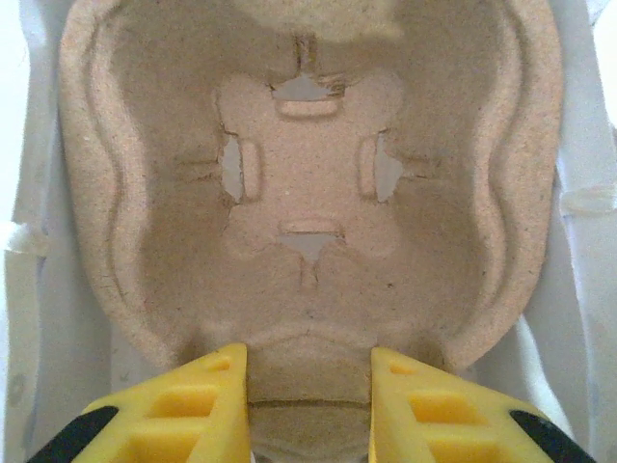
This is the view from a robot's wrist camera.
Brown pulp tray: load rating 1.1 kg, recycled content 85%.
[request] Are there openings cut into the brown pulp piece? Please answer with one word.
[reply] Yes
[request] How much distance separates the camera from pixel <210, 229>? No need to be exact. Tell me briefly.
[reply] About 4 inches.
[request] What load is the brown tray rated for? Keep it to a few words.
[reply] 1.1 kg
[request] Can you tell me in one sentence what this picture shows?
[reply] A close-up view down onto a brown moulded pulp tray with slots cut in it, set between pale walls, with two yellow gripper fingers at the bottom of the frame.
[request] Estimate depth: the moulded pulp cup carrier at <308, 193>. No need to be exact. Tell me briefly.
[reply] Somewhere near 5 inches.
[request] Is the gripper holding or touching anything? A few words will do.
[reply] Nothing clearly; it's over the pulp tray
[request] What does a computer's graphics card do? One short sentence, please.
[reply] It processes and produces the images shown on the screen.
